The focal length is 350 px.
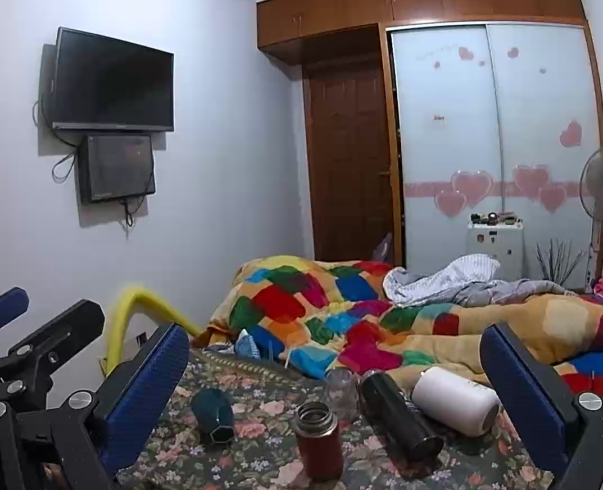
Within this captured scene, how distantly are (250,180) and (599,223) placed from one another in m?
2.409

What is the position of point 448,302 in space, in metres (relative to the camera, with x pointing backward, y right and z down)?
(-1.034, 0.468, 0.189)

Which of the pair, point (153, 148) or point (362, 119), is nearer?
point (153, 148)

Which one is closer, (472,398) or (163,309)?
(472,398)

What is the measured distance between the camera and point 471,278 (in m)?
1.099

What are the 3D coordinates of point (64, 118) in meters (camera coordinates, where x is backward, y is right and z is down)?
(-1.091, -0.965, -0.488)

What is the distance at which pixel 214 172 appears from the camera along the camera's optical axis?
215.5cm

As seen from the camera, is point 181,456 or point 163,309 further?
point 163,309

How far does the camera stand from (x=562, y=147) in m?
1.766

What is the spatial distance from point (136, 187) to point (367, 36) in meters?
2.068

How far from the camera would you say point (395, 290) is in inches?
50.62

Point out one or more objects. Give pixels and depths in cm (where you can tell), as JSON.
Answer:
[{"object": "teal cup", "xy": [213, 416], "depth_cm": 52.3}, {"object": "black flask", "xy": [400, 414], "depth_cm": 46.9}, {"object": "white flask", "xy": [455, 399], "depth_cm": 45.6}, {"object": "small clear glass", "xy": [341, 386]}, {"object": "dark red cup", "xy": [319, 440], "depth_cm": 39.9}]

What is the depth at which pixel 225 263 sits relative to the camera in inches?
89.28

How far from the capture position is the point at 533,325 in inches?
28.29

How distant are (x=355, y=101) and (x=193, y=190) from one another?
177.1 centimetres

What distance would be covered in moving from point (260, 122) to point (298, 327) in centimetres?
203.7

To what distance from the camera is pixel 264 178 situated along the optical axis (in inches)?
107.23

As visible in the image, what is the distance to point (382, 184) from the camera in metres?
2.976
